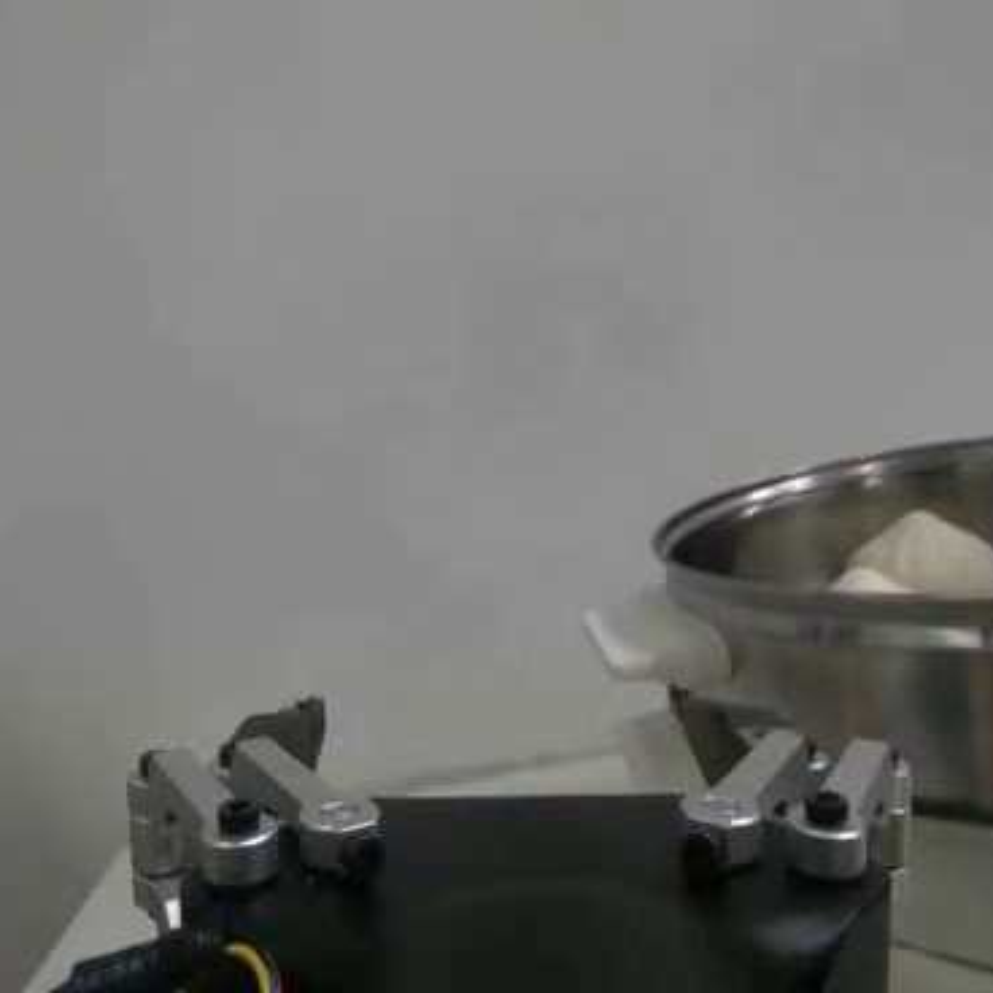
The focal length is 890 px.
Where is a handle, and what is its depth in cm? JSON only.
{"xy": [657, 643], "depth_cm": 34.4}
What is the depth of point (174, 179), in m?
0.64
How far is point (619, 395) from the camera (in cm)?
66.4
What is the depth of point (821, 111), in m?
0.63
